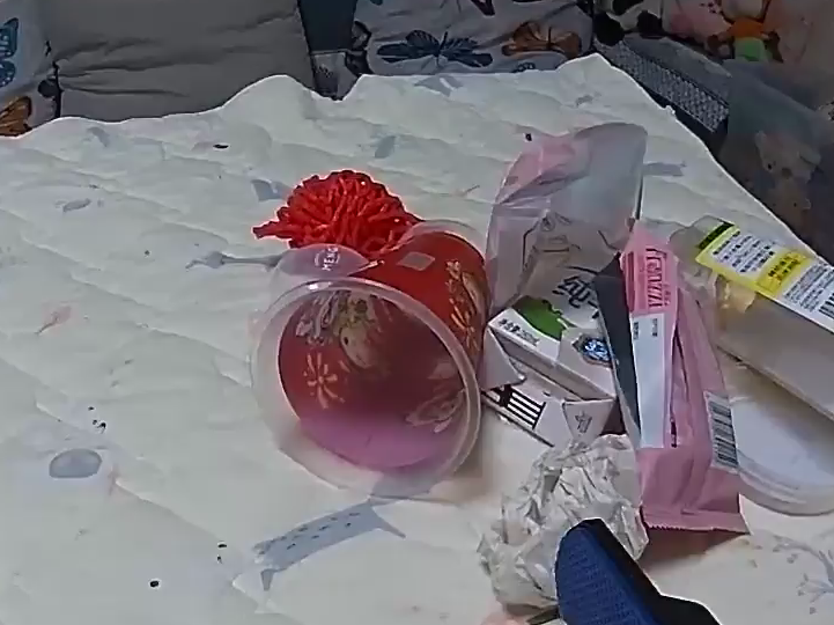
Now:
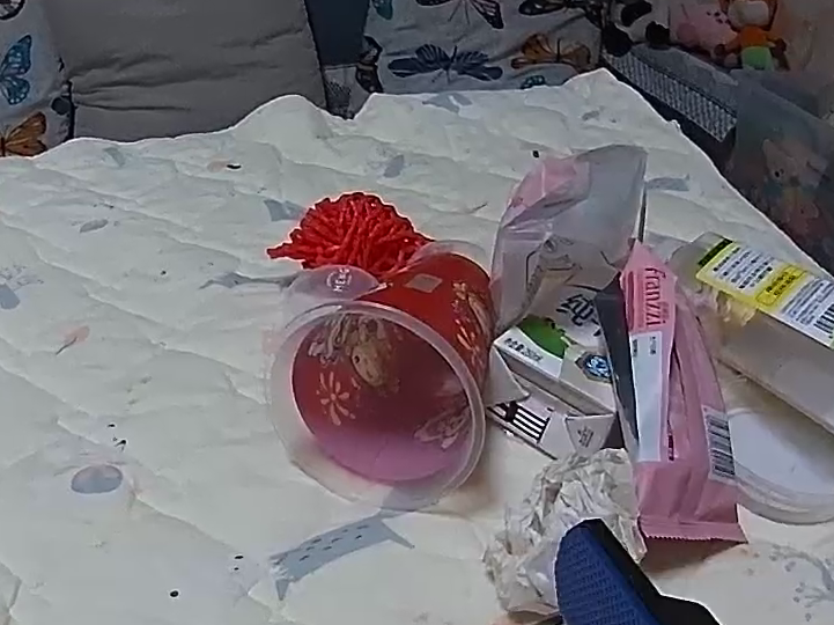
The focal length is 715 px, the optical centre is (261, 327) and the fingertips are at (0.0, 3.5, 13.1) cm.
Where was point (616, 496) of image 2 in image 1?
[618, 483]
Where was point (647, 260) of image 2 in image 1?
[648, 241]
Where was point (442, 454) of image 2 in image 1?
[434, 439]
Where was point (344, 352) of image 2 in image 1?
[332, 333]
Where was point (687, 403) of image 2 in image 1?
[690, 389]
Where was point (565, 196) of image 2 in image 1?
[563, 173]
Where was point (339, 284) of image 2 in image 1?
[327, 263]
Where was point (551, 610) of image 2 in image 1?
[549, 603]
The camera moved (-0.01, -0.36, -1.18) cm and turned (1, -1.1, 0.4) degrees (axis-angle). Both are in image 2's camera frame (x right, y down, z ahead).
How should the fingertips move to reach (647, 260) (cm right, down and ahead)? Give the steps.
Same point in image 1: (648, 241)
Lens distortion: significant, but it mostly cancels in the depth
Corrected for the turn = (648, 241) rotated by (-1, 1.1, -0.4) degrees = (665, 250)
Disparity in x = 665 − 647 = 18 px
Pixels from centre = 665 − 261 = 404 px
Depth = (focal length × move right − pixels from centre × move ahead) / disparity = (715 × (-0.01) − 404 × (-1.18)) / 18 = (-7.15 − (-476.72)) / 18 = 469.57 / 18 = 26.1 cm
Right of the camera ≈ 15.8 cm
Down from the camera ≈ -2.7 cm
Offset = (right, down, depth) − fingertips = (15.8, -2.7, 26.1) − (0.0, 3.5, 13.1) = (15.8, -6.2, 13.0) cm
Would closing now pinch that exact spot? no
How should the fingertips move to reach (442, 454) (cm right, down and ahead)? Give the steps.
Same point in image 1: (434, 439)
Lens distortion: small
Corrected for the turn = (434, 439) rotated by (-1, 1.1, -0.4) degrees = (450, 451)
Disparity in x = 450 − 442 = 8 px, too small to triangulate
Depth ≈ 29.4 cm
Right of the camera ≈ 7.7 cm
Down from the camera ≈ 5.4 cm
Offset = (right, down, depth) − fingertips = (7.7, 5.4, 29.4) − (0.0, 3.5, 13.1) = (7.7, 1.9, 16.3) cm
Would closing now pinch that exact spot? no
